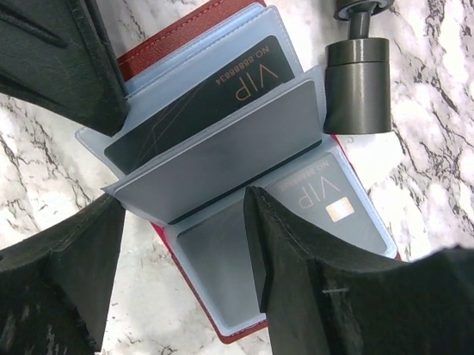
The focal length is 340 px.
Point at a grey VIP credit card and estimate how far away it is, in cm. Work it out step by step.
Position in the image: (261, 69)
Opposite edges: (108, 156), (284, 55)
Apparent size = sqrt((284 - 108)**2 + (156 - 55)**2) = 203 px
True size ~ 8.5 cm
Depth = focal length * true size / apparent size = 340 * 8.5 / 203 = 14.2 cm
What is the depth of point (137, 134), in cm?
14.2
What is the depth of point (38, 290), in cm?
6.7
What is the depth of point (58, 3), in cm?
10.6
